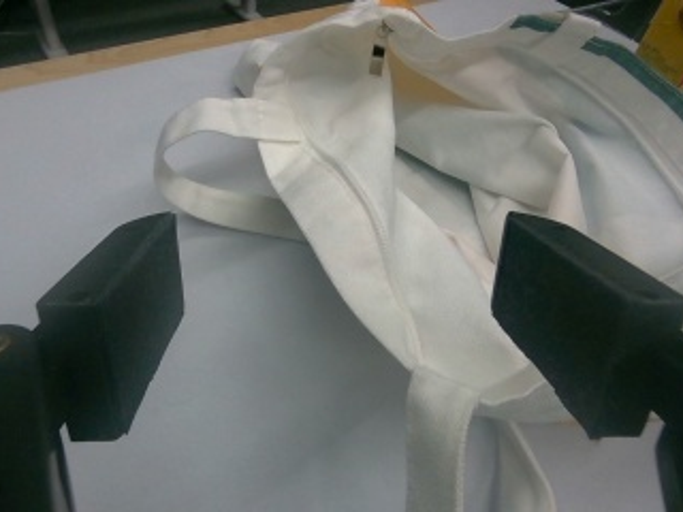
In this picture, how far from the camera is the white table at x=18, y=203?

about 27 cm

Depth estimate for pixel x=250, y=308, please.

about 26 cm

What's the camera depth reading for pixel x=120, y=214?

about 28 cm

